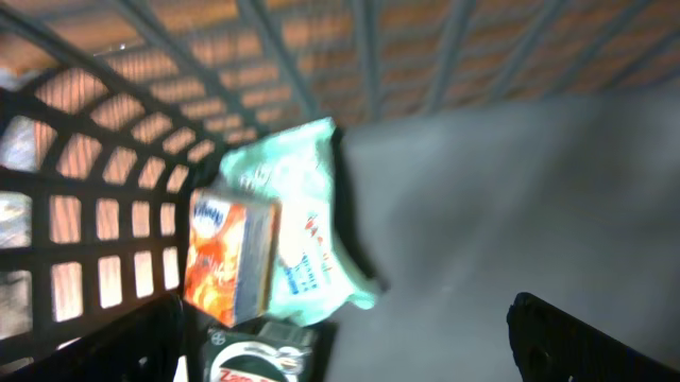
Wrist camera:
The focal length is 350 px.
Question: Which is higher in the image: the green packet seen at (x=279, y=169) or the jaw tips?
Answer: The green packet seen at (x=279, y=169)

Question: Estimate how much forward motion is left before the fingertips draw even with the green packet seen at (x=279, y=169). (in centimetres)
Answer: Around 13.0 cm

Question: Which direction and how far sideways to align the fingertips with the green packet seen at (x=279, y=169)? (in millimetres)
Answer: Left: 38 mm

